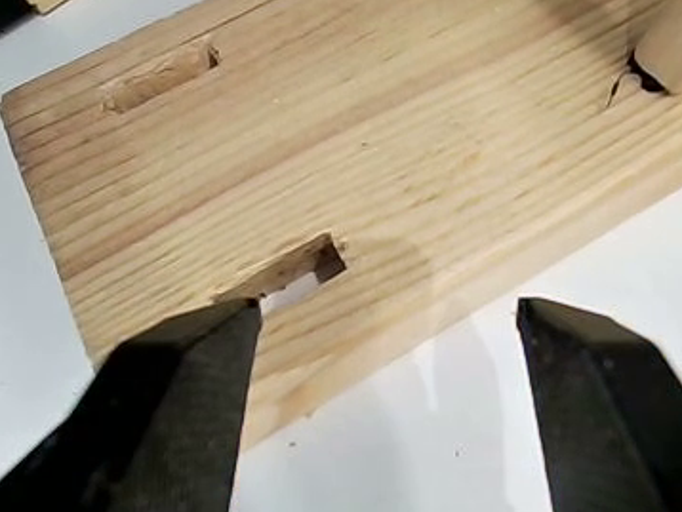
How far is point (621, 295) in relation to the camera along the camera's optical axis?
0.497ft

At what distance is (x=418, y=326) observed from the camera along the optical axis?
147 mm

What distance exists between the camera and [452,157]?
0.502 ft

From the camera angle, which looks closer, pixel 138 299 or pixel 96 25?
pixel 138 299

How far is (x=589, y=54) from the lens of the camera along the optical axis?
158 mm

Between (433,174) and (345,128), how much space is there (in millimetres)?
29

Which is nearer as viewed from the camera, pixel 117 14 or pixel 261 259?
pixel 261 259

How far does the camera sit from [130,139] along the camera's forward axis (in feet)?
0.589

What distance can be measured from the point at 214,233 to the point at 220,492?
0.084 meters

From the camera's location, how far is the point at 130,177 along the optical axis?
17.2cm

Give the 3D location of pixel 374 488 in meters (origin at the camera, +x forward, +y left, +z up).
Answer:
(0.143, -0.008, -0.058)

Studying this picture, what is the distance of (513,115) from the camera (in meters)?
0.154

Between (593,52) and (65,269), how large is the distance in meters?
0.154

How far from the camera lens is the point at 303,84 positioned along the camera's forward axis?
175 millimetres

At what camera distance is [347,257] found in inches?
5.77

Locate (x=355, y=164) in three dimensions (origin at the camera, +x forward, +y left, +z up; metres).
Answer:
(0.158, -0.004, 0.025)

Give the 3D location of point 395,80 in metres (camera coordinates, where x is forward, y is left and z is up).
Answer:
(0.169, -0.016, 0.051)

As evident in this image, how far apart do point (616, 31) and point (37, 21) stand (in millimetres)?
222

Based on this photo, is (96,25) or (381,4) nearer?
(381,4)

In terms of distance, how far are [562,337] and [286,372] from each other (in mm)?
74

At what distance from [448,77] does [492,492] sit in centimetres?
11.3

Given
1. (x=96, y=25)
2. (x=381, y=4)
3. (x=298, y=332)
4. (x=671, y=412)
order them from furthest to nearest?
(x=96, y=25)
(x=381, y=4)
(x=298, y=332)
(x=671, y=412)

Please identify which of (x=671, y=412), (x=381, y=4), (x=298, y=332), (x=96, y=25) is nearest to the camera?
(x=671, y=412)
